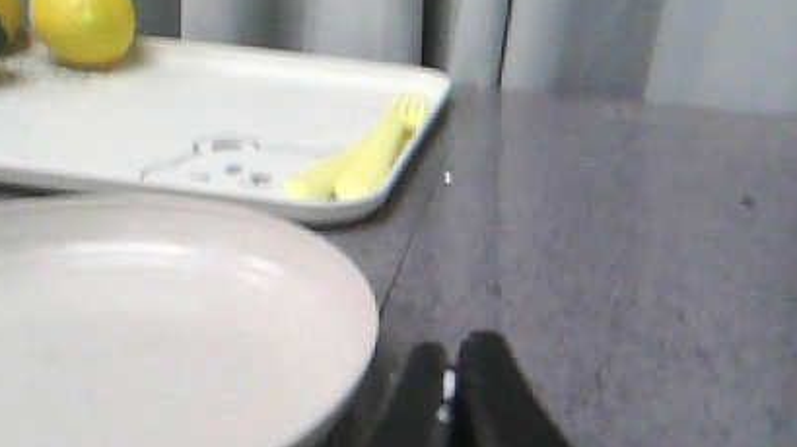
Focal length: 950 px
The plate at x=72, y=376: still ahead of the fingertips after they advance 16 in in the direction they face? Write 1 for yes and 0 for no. 0
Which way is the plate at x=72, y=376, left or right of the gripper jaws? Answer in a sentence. It's left for the plate at x=72, y=376.
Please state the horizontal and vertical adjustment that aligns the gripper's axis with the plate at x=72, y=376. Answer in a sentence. It's 4.9 in left and 4.2 in down in the gripper's frame.
